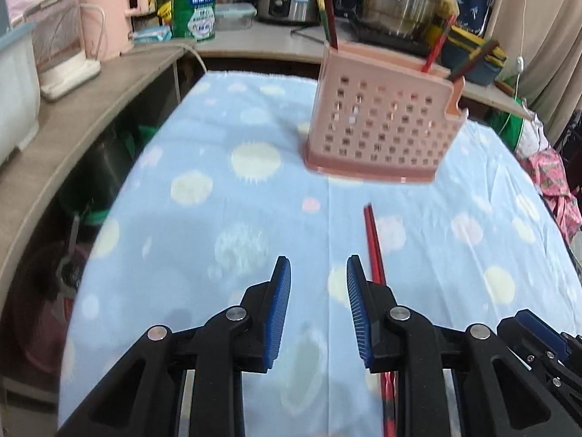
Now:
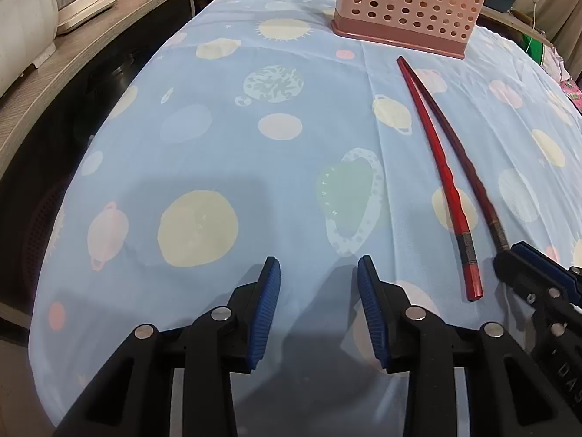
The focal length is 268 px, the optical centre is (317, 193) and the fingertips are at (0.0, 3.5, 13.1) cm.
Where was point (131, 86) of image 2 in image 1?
[112, 218]
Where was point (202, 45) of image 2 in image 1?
[176, 181]
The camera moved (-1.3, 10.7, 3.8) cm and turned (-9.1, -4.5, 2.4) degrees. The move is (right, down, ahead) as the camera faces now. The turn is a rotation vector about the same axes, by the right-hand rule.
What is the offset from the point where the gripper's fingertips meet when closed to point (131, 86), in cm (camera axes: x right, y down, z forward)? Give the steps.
Same point in image 1: (112, 218)
Lens distortion: too large to triangulate
Estimated depth ≈ 20.5 cm
Right of the camera ≈ -18.8 cm
Down from the camera ≈ -10.7 cm
Offset = (right, down, depth) - fingertips = (-18.8, -10.7, 20.5) - (0.0, 3.5, 13.1) = (-18.8, -14.2, 7.4) cm
Between the fingers? no
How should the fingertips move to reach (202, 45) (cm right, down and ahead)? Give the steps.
Same point in image 1: (176, 181)
Lens distortion: too large to triangulate
Estimated depth ≈ 24.0 cm
Right of the camera ≈ -12.6 cm
Down from the camera ≈ -16.0 cm
Offset = (right, down, depth) - fingertips = (-12.6, -16.0, 24.0) - (0.0, 3.5, 13.1) = (-12.6, -19.5, 10.9) cm
Between the fingers? no
